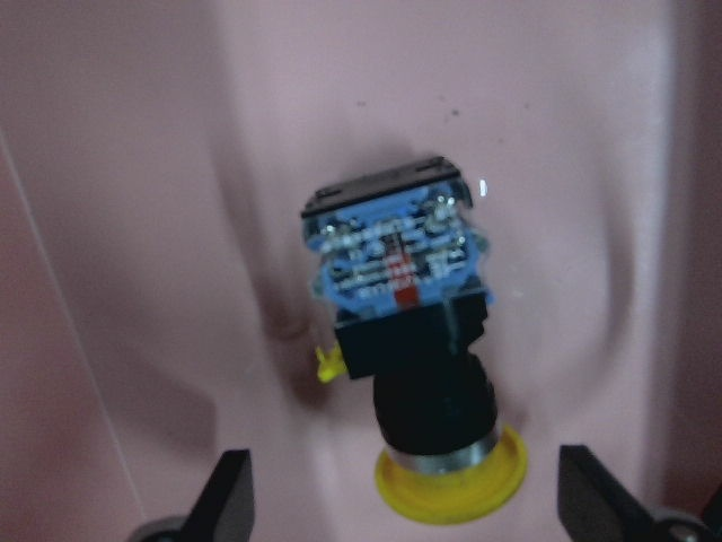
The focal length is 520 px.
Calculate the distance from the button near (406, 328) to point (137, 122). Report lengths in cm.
approx. 7.8 centimeters
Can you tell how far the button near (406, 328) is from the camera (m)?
approx. 0.107 meters
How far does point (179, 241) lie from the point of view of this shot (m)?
approx. 0.132 meters
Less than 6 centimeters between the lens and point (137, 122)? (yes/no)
no
